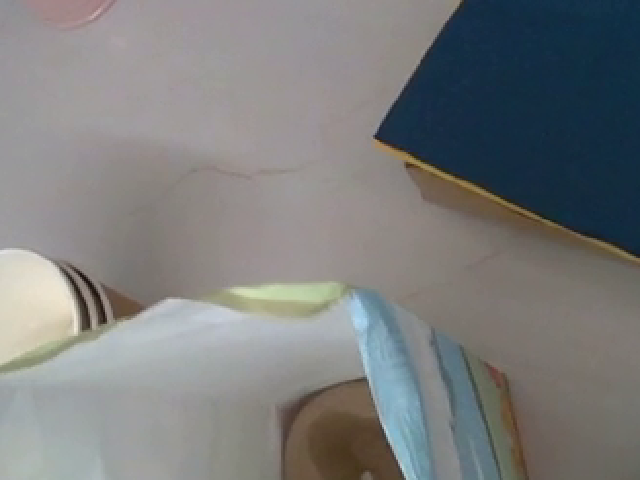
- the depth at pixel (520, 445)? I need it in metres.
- 0.382 m
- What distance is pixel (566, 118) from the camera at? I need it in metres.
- 0.353 m
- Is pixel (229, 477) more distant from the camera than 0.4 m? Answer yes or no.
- No
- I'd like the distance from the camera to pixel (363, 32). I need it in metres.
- 0.467 m
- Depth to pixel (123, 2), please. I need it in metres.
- 0.531 m
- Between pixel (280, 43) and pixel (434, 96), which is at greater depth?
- Pixel (280, 43)
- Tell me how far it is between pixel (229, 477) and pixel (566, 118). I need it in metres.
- 0.216 m
